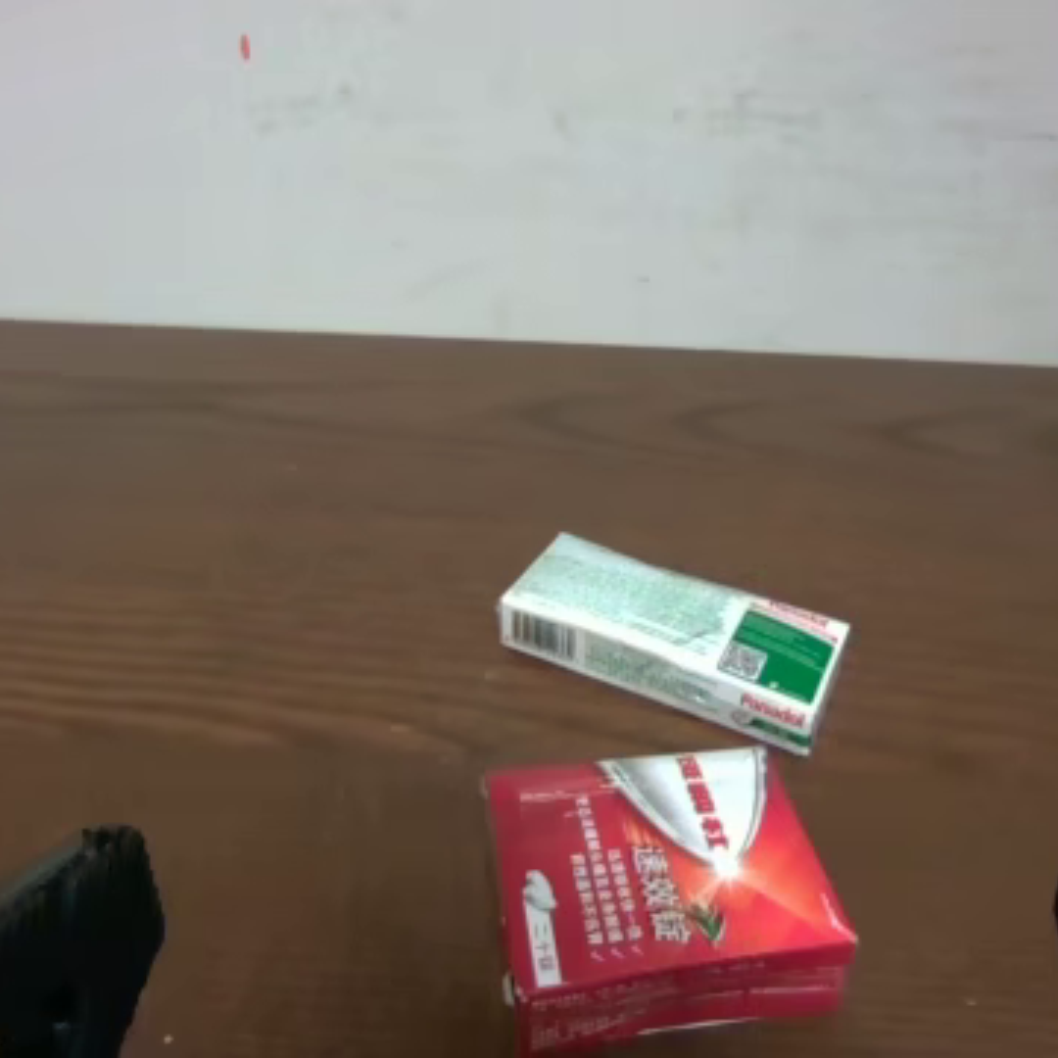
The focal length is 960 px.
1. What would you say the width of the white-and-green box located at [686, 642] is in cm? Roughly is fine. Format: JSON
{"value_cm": 5}
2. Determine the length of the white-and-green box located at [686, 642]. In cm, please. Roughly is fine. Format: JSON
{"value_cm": 12}
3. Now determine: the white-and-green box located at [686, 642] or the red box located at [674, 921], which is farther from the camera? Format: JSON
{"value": "white-and-green box"}
